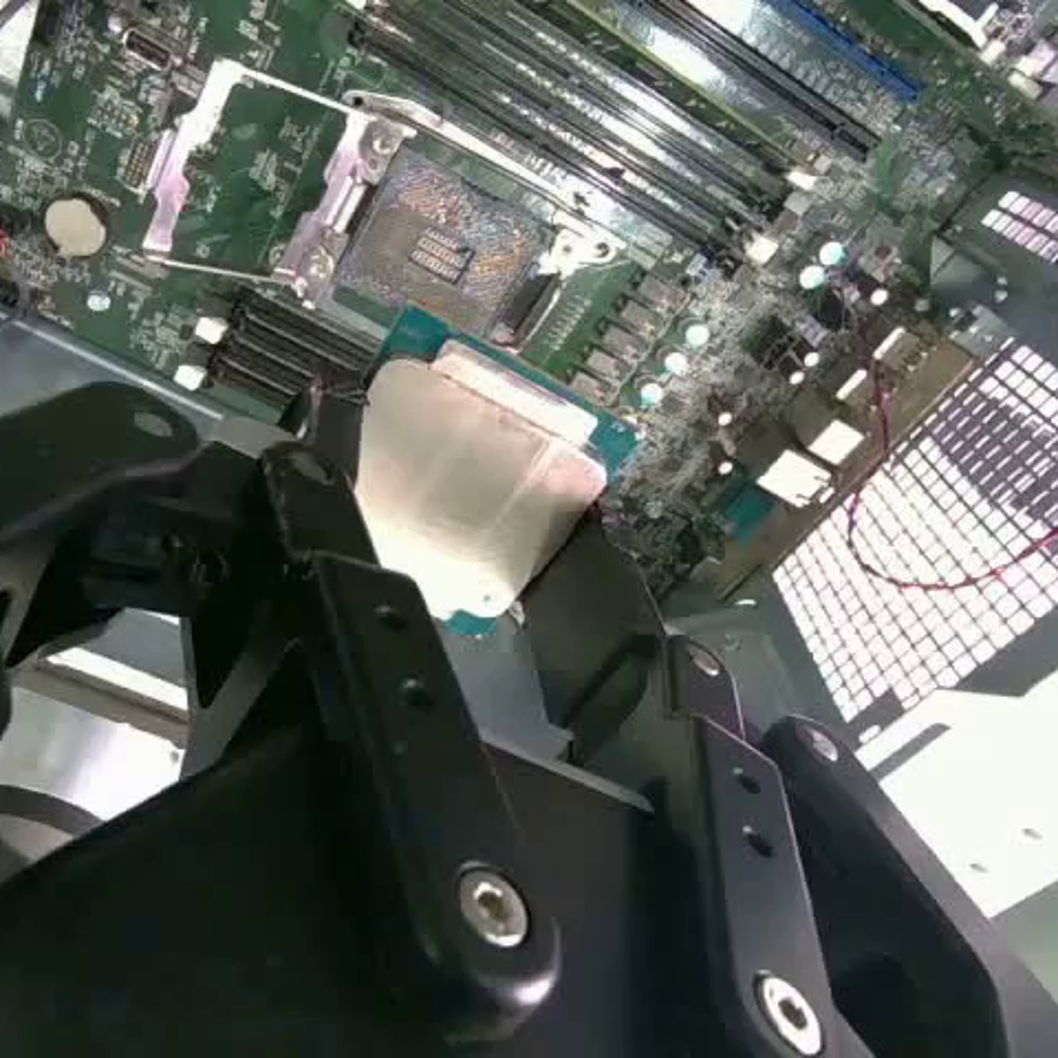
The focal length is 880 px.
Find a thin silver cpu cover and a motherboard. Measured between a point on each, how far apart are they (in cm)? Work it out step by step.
Thin silver cpu cover: at (479, 479), depth: about 14.0 cm
Motherboard: at (668, 203), depth: about 28.7 cm
Difference in the image plane: about 12.4 cm
Depth difference = 28.7 - 14.0 = 14.7 cm
Total distance = sqrt(difference in the image plane^2 + depth difference^2) = sqrt(12.4^2 + 14.7^2) = 19.2 cm
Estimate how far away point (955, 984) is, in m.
0.083
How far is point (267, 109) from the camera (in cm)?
27.5
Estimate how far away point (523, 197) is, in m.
0.286
